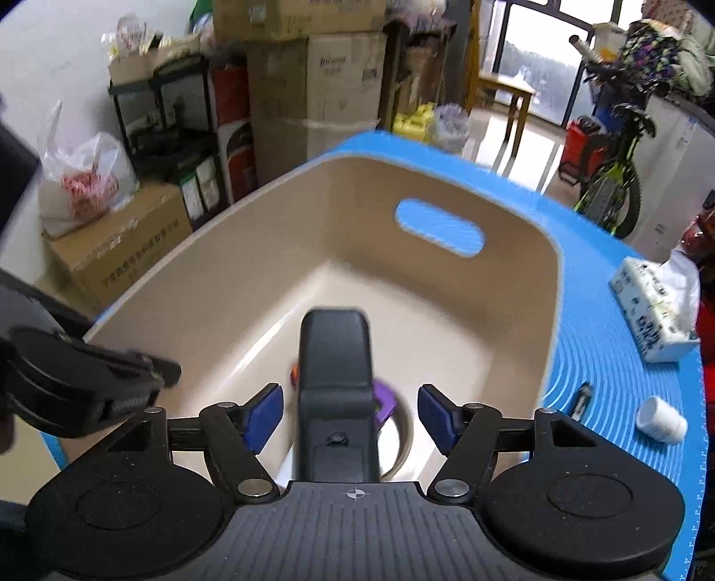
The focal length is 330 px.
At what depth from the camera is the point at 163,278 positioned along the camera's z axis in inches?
6.78

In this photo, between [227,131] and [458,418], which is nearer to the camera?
[458,418]

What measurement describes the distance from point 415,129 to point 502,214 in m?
1.28

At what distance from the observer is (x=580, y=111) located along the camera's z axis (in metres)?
1.97

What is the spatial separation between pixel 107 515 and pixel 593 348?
0.40 m

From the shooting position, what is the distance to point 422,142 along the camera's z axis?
135.8cm

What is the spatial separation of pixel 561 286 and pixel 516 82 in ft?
6.51

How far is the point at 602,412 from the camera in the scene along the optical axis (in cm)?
24.9

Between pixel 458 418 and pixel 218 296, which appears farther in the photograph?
pixel 218 296

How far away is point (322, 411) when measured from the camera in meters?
0.18

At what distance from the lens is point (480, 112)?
84.82 inches

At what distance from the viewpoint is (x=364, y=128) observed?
1.05 m

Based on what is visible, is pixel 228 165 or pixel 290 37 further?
pixel 228 165

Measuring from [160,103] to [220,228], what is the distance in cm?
81.9

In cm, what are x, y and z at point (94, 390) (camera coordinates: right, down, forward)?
(-8.2, 2.4, 8.0)

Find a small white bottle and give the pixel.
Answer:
(661, 420)

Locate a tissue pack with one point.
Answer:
[652,307]

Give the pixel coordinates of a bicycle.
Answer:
(616,148)

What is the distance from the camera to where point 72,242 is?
2.262 ft

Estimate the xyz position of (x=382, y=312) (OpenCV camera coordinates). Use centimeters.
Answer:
(2.5, -0.2, 30.7)
